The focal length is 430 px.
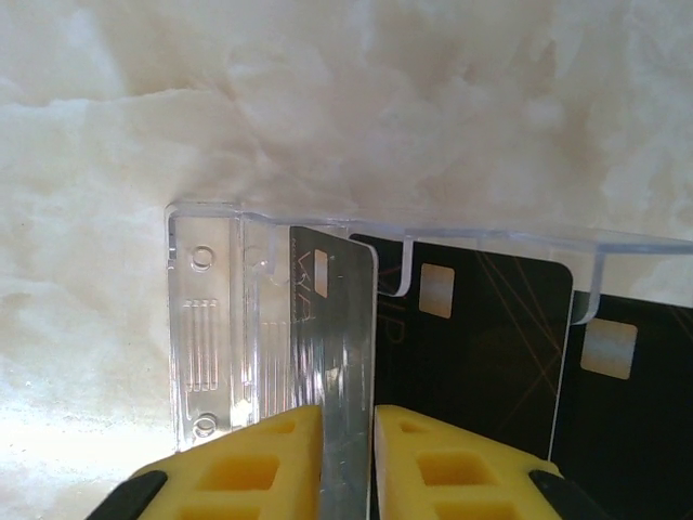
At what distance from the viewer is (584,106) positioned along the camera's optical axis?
0.570 ft

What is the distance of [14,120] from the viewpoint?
0.126 m

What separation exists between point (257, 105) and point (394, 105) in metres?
0.049

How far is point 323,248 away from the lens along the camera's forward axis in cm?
10.3

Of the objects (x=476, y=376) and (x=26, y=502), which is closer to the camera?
(x=476, y=376)

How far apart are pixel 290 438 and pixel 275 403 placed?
92 millimetres

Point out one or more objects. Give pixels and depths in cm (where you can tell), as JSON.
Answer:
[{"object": "credit cards", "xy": [341, 314], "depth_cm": 9.4}, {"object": "clear plastic rack", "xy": [211, 326]}]

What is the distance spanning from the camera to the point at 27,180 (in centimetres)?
12.9

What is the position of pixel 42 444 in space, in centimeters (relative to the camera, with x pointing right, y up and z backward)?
(-10.4, -6.2, -14.4)

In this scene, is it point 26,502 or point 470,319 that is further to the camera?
point 26,502

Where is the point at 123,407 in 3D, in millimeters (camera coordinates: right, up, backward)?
(-79, -50, -149)

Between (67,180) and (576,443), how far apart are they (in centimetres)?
15.4

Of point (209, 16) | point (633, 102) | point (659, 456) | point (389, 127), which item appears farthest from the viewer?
point (633, 102)

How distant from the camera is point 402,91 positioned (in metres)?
0.154

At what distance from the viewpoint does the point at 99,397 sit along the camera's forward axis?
146 millimetres

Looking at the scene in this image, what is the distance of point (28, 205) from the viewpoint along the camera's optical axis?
13.1 centimetres

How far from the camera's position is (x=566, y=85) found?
0.170 meters

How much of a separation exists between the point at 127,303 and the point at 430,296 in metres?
0.106
